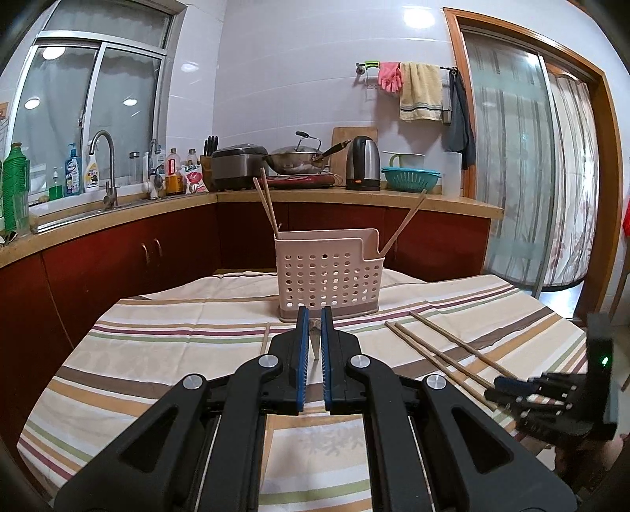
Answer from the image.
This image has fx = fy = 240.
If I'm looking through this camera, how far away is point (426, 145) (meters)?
1.14 meters
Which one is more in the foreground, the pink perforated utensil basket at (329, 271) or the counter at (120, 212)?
the pink perforated utensil basket
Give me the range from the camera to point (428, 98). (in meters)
0.96 meters
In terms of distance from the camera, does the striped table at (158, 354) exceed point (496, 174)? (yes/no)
no
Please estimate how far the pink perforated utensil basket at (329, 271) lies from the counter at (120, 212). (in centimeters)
66 centimeters
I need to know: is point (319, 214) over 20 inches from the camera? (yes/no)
yes
